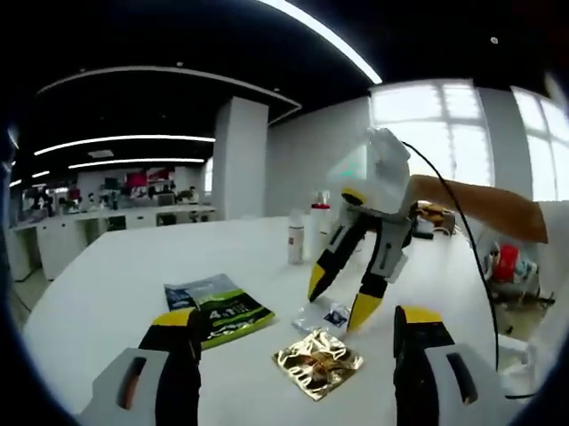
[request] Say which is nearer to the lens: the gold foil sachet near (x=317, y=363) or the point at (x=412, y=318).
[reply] The point at (x=412, y=318), it seems.
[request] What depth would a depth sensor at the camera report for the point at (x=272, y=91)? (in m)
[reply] The depth is 2.42m.
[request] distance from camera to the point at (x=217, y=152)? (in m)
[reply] I'd say 2.80m.
